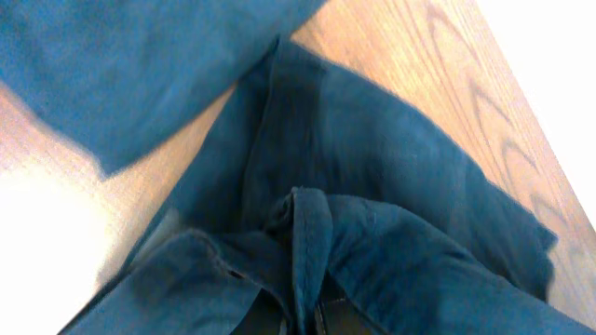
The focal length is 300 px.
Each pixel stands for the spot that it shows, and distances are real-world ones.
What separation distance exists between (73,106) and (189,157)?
0.073 m

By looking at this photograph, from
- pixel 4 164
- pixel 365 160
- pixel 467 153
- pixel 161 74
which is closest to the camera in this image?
pixel 4 164

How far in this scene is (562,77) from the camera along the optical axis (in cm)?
38.7

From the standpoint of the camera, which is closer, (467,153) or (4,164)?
(4,164)

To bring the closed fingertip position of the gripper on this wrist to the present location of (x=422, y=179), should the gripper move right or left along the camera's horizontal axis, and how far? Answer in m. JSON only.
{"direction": "right", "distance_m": 0.126}

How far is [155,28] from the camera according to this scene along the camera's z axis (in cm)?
19.9

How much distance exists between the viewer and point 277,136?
241 millimetres

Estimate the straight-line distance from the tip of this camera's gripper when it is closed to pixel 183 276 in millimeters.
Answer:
129

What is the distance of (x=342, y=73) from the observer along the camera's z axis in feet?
0.886

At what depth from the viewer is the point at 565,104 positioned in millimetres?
405

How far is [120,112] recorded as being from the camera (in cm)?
19.0

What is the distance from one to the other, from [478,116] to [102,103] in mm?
390

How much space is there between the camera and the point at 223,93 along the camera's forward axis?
22.8 centimetres

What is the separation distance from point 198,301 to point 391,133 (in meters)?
0.218

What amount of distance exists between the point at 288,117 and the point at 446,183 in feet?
0.647

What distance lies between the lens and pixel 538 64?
1.290 ft

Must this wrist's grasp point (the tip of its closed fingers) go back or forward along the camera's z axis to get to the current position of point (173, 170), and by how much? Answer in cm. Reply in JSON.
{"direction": "forward", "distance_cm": 10.8}

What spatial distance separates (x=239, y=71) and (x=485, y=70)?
1.077 ft

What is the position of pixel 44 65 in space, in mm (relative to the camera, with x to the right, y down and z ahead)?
(-148, -59, 172)

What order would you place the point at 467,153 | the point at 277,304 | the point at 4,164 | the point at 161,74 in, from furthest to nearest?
1. the point at 467,153
2. the point at 161,74
3. the point at 4,164
4. the point at 277,304

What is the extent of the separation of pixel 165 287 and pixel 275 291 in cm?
15.2

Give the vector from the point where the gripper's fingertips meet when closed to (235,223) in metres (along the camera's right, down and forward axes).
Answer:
(-0.046, 0.006, 0.120)

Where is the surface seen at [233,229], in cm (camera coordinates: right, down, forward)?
(-4.7, 4.3, 21.4)

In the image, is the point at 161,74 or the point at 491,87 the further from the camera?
the point at 491,87

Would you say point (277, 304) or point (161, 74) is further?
point (161, 74)

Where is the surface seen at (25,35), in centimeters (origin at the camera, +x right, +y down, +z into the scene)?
(-15.4, -7.4, 16.8)

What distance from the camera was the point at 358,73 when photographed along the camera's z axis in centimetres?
28.3
